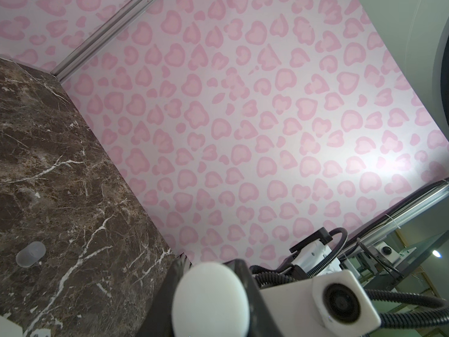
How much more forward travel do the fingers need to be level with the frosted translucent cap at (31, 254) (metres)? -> ~0.144 m.
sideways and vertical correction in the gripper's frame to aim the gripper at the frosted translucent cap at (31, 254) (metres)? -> Left: 0.252 m, then down: 0.164 m.
